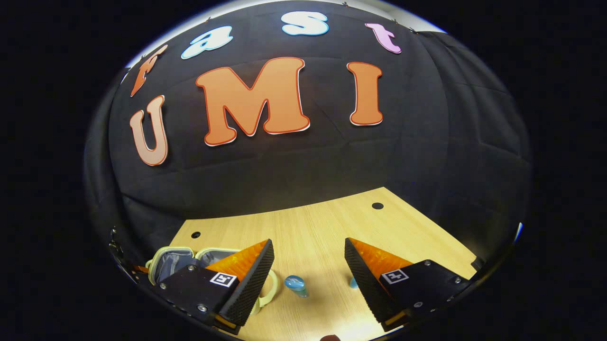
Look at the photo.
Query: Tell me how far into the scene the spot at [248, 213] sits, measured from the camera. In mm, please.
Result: about 643 millimeters
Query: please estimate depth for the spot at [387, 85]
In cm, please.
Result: about 44.8 centimeters
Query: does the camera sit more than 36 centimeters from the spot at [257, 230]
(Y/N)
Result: Y
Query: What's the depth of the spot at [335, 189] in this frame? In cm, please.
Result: about 65.9 centimeters
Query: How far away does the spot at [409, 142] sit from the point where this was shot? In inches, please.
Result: about 23.7 inches
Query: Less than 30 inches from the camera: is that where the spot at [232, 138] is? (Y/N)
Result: Y
